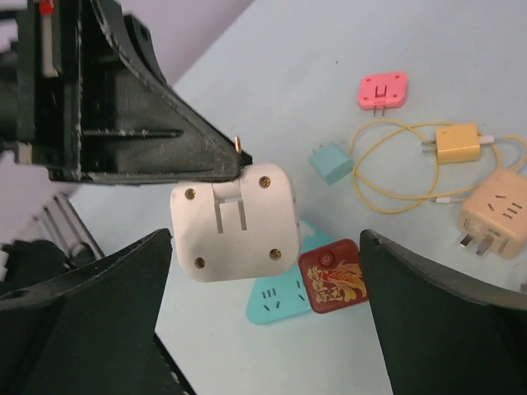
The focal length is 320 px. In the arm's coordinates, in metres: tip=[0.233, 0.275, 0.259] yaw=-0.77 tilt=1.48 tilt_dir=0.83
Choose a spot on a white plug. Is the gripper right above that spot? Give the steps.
White plug: pixel (233, 220)
Going straight down, the gripper lands at: (272, 245)
Error right in the picture ~ -0.017 m
Error up in the picture ~ 0.012 m
Picture right, in the arm's axes = (cos(yaw), sin(yaw)) = (cos(-0.77), sin(-0.77)) = (0.718, -0.696)
Picture up, in the arm's axes = (-sin(yaw), cos(yaw)) = (0.696, 0.718)
Move = error right * picture right + error up * picture up = -0.017 * (0.718, -0.696) + 0.012 * (0.696, 0.718) = (-0.004, 0.020) m
Target = tip + move = (0.233, 0.275) + (-0.004, 0.020) = (0.229, 0.295) m
Length of the move = sqrt((-0.004)**2 + 0.020**2) = 0.02040 m
Lined up (within 0.02 m)? 0.02040 >= 0.02, so no
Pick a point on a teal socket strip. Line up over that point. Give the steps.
Teal socket strip: pixel (276, 300)
Going straight down, the gripper lands at: (272, 245)
Error right in the picture ~ -0.077 m
Error up in the picture ~ 0.034 m, ignoring height (the point only appears below the landing spot because of the viewpoint)
Picture right, in the arm's axes = (cos(yaw), sin(yaw)) = (cos(-0.77), sin(-0.77)) = (0.718, -0.696)
Picture up, in the arm's axes = (-sin(yaw), cos(yaw)) = (0.696, 0.718)
Move = error right * picture right + error up * picture up = -0.077 * (0.718, -0.696) + 0.034 * (0.696, 0.718) = (-0.032, 0.078) m
Target = tip + move = (0.233, 0.275) + (-0.032, 0.078) = (0.201, 0.353) m
Length of the move = sqrt((-0.032)**2 + 0.078**2) = 0.084 m
Lined up before the move (within 0.02 m)? 0.084 >= 0.02, so no
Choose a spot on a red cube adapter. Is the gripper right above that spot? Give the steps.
Red cube adapter: pixel (333, 276)
Going straight down, the gripper lands at: (272, 245)
Error right in the picture ~ 0.001 m
Error up in the picture ~ 0.032 m, ignoring height (the point only appears below the landing spot because of the viewpoint)
Picture right, in the arm's axes = (cos(yaw), sin(yaw)) = (cos(-0.77), sin(-0.77)) = (0.718, -0.696)
Picture up, in the arm's axes = (-sin(yaw), cos(yaw)) = (0.696, 0.718)
Move = error right * picture right + error up * picture up = 0.001 * (0.718, -0.696) + 0.032 * (0.696, 0.718) = (0.023, 0.022) m
Target = tip + move = (0.233, 0.275) + (0.023, 0.022) = (0.256, 0.297) m
Length of the move = sqrt(0.023**2 + 0.022**2) = 0.032 m
Lined up (within 0.02 m)? 0.032 >= 0.02, so no
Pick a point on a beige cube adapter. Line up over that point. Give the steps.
Beige cube adapter: pixel (496, 210)
Going straight down, the gripper lands at: (272, 245)
Error right in the picture ~ 0.148 m
Error up in the picture ~ 0.080 m
Picture right, in the arm's axes = (cos(yaw), sin(yaw)) = (cos(-0.77), sin(-0.77)) = (0.718, -0.696)
Picture up, in the arm's axes = (-sin(yaw), cos(yaw)) = (0.696, 0.718)
Move = error right * picture right + error up * picture up = 0.148 * (0.718, -0.696) + 0.080 * (0.696, 0.718) = (0.162, -0.046) m
Target = tip + move = (0.233, 0.275) + (0.162, -0.046) = (0.395, 0.229) m
Length of the move = sqrt(0.162**2 + (-0.046)**2) = 0.168 m
Lined up before the move (within 0.02 m)? 0.168 >= 0.02, so no
